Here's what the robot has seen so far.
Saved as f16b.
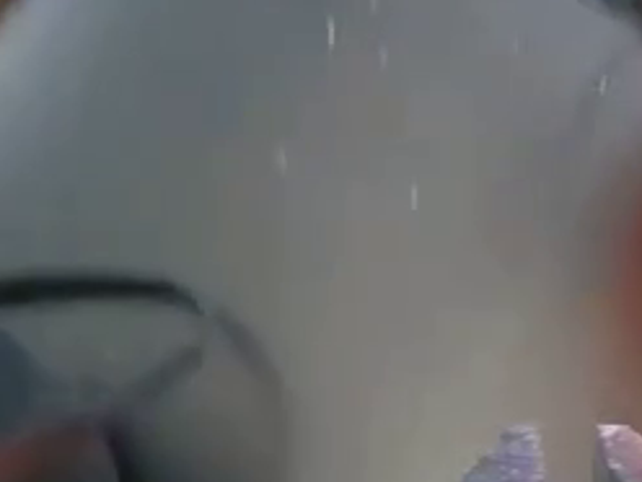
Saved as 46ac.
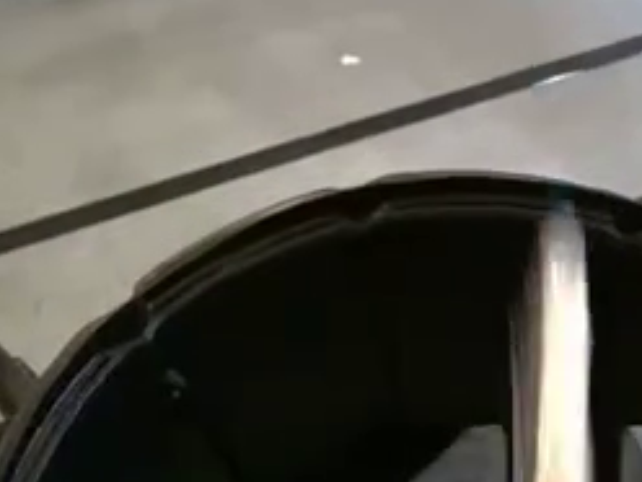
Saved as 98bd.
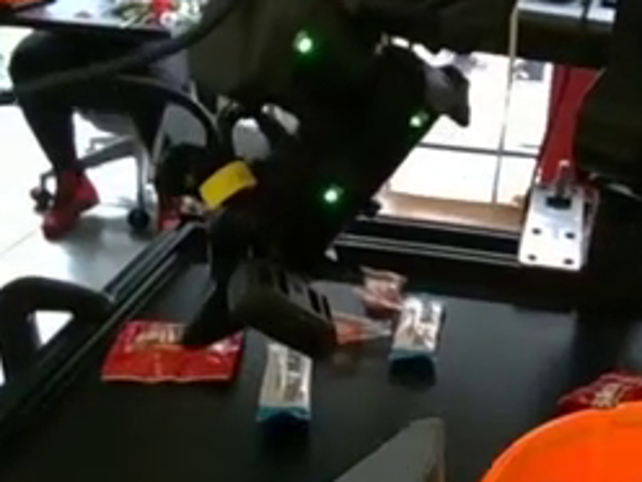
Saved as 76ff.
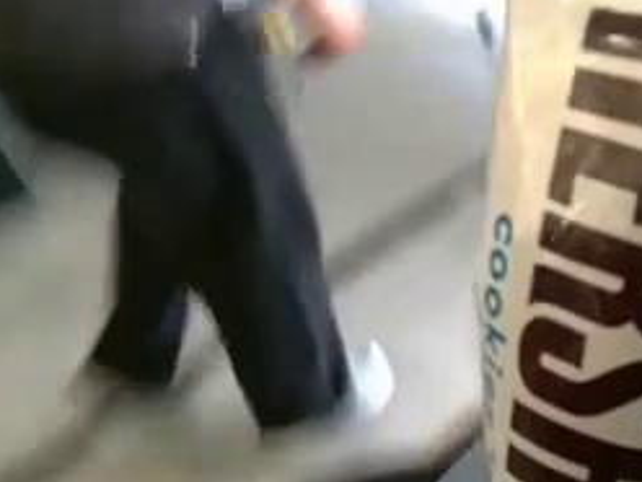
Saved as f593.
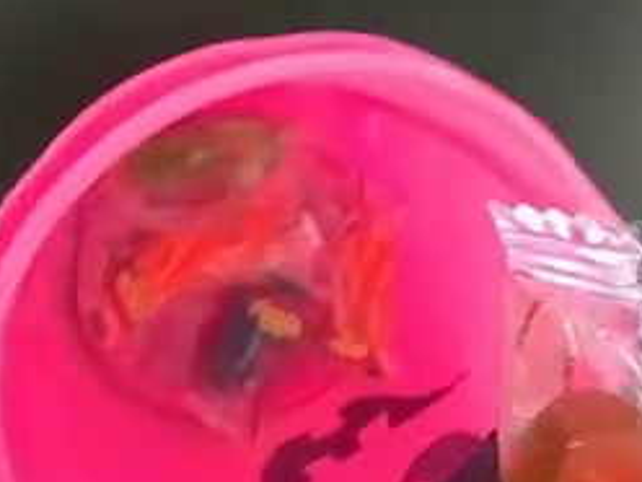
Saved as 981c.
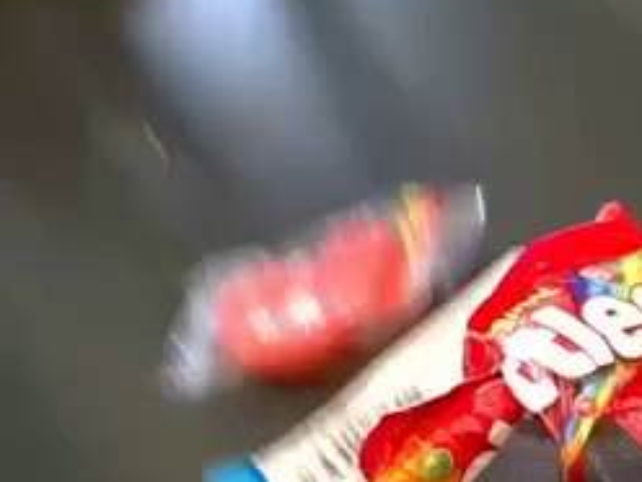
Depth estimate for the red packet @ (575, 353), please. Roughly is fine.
4in
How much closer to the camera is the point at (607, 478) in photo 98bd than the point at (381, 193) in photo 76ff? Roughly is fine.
74in
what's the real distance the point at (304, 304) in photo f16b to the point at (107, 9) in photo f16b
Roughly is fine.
6in
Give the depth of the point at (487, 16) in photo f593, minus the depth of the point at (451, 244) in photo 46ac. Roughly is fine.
4in
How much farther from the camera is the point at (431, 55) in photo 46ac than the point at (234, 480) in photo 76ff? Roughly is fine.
20in
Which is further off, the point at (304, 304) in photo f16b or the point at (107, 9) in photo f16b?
The point at (107, 9) in photo f16b
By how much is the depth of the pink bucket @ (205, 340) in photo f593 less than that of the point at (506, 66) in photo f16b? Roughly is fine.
2in
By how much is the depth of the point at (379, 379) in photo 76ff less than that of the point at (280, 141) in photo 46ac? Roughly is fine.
12in
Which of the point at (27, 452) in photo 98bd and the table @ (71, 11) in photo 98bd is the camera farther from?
The table @ (71, 11) in photo 98bd
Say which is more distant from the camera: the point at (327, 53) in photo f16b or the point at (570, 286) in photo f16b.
The point at (327, 53) in photo f16b
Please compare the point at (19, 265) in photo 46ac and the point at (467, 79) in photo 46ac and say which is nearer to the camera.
The point at (19, 265) in photo 46ac
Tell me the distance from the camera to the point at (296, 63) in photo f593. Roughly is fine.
7in
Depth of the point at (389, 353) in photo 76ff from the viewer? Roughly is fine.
67in
